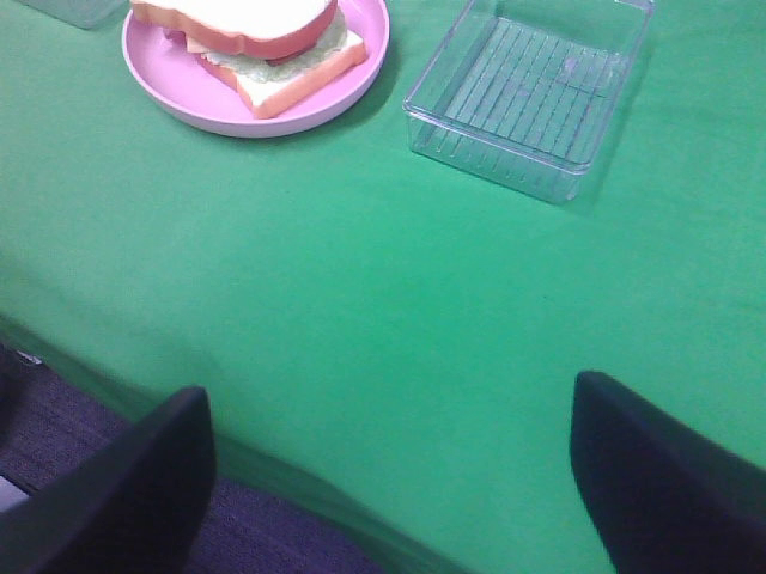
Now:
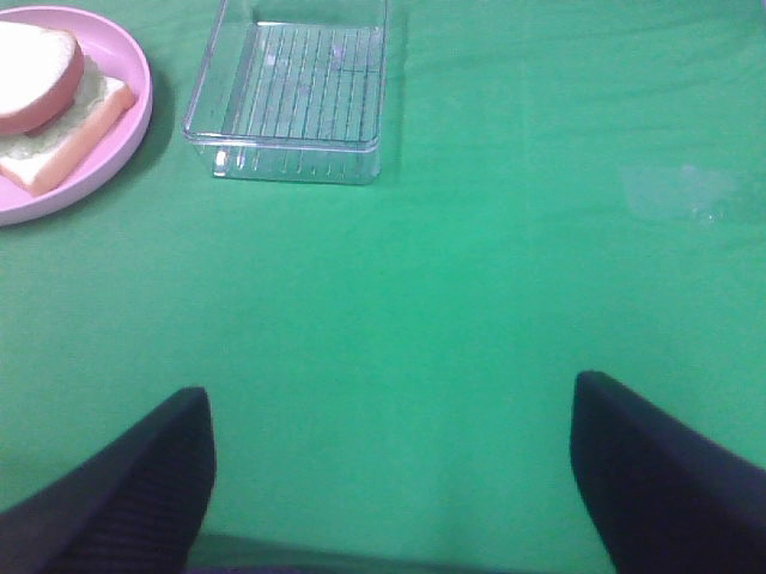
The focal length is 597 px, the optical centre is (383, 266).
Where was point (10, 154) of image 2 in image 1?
[248, 75]
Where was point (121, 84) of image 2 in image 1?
[359, 40]
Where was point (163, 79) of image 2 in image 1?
[396, 46]
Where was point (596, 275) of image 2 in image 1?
out of view
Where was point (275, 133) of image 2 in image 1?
[483, 126]
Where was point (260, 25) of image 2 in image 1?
[500, 20]
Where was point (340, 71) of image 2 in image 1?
[565, 86]
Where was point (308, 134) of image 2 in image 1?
[514, 137]
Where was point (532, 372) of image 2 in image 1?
hidden
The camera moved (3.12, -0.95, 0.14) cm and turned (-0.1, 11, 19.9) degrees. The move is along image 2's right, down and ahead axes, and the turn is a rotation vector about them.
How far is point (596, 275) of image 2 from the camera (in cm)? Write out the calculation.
Match in image 1: out of view, so can't triangulate
Estimated depth ≈ 39.7 cm
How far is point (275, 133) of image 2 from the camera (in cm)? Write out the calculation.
Match in image 1: (483, 126)
Lens distortion: small
With the camera's turn undone = (483, 126) rotated by (0.1, -11, -19.9) degrees = (316, 120)
Disparity in x = 316 - 275 = 41 px
Pixels from centre = 316 - 383 = -67 px
Depth = (focal length * move right - pixels from centre * move ahead) / disparity = (597 * 3.12 - (-67) * 0.14) / 41 = (1862.64 - (-9.38)) / 41 = 1872.02 / 41 = 45.7 cm
